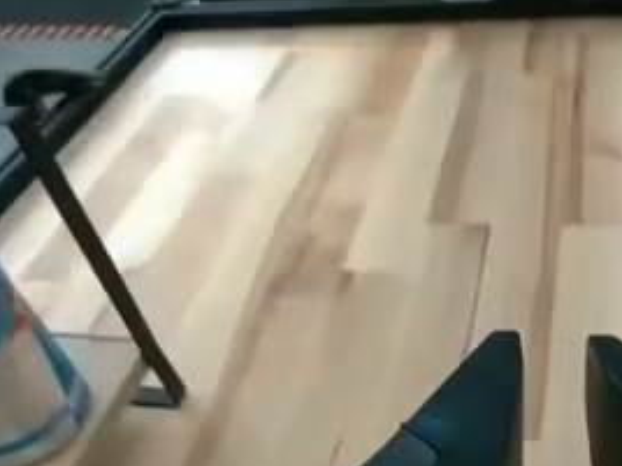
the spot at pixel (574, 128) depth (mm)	524
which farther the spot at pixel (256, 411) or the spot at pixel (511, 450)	spot at pixel (256, 411)
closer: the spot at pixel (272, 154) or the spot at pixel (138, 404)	spot at pixel (138, 404)
